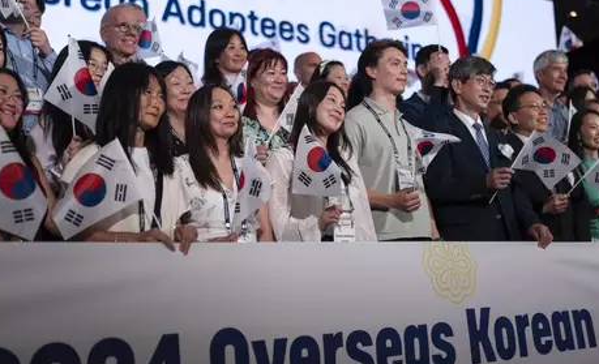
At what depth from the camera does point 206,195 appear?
2737mm

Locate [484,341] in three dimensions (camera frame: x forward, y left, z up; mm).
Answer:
(2551, -631, -542)

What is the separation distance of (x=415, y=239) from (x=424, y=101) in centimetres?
133

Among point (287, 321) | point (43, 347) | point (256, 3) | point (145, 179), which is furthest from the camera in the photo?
point (256, 3)

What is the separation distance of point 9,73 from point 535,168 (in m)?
2.30

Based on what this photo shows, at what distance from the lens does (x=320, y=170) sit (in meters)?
2.66

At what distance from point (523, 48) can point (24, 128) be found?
5.70m

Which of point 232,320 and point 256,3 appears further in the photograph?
point 256,3

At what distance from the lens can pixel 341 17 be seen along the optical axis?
648cm

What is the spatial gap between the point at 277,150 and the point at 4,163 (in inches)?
54.4

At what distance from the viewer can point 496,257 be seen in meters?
2.68

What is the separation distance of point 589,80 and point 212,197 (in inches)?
173

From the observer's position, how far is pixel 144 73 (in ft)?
8.81

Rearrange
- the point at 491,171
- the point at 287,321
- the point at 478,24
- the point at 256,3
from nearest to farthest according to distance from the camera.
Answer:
the point at 287,321, the point at 491,171, the point at 256,3, the point at 478,24

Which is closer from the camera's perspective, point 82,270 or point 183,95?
point 82,270

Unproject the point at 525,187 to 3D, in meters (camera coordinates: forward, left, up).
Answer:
(3.78, -1.14, -0.03)

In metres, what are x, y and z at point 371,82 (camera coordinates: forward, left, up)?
(3.66, -0.35, 0.48)

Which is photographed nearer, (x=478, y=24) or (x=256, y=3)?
(x=256, y=3)

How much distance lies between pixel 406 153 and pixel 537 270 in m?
0.88

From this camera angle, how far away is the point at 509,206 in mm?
3500

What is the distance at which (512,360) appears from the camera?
259 centimetres

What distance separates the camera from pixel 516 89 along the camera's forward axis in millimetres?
4060

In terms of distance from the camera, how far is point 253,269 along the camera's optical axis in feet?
7.13
